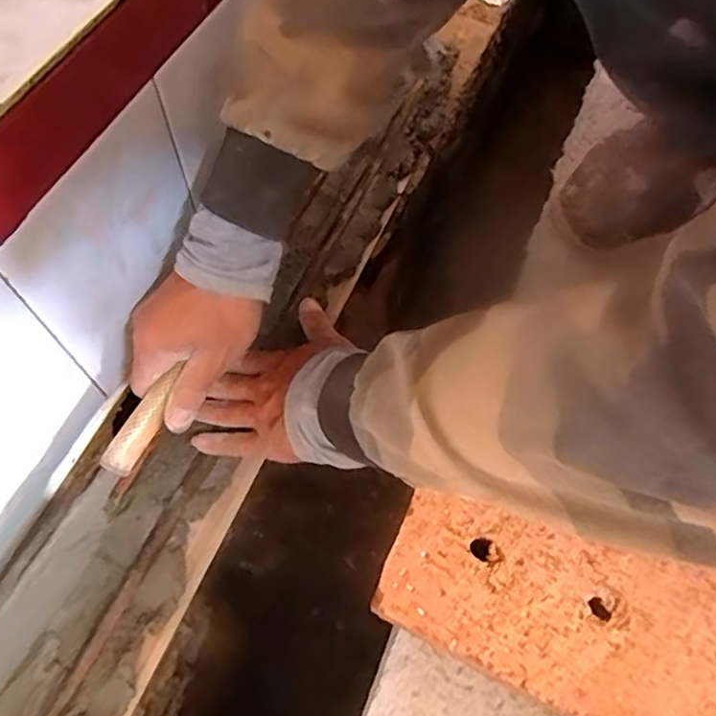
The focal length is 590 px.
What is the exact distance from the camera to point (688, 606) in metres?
0.352

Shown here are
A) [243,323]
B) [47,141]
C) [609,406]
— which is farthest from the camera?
[243,323]

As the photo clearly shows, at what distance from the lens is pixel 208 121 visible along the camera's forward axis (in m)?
0.413

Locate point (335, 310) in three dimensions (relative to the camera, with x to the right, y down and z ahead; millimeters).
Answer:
(-23, -49, 583)

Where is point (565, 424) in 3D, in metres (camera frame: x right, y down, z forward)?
(0.072, 0.022, 0.217)

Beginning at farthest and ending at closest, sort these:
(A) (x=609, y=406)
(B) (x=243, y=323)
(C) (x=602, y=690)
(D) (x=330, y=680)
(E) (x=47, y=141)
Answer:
(D) (x=330, y=680) > (B) (x=243, y=323) > (C) (x=602, y=690) > (E) (x=47, y=141) > (A) (x=609, y=406)

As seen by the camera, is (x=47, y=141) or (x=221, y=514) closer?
(x=47, y=141)

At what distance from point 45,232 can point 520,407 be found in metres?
0.258

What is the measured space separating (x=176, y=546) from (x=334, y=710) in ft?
1.531

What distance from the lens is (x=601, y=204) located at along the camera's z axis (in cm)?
49.9

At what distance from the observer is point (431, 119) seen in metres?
0.687

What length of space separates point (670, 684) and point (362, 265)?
1.331ft

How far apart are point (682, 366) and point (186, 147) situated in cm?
34.7

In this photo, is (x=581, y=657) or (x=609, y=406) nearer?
(x=609, y=406)

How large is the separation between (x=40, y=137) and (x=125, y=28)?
0.265ft

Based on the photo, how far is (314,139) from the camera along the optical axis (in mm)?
351

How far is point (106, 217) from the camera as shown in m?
0.348

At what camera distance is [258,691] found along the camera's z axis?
0.848 m

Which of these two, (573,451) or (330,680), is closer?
(573,451)

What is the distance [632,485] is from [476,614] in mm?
179

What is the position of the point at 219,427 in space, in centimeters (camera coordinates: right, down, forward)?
(-11.7, 5.6, 48.7)

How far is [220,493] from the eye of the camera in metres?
0.490

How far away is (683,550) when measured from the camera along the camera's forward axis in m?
0.226
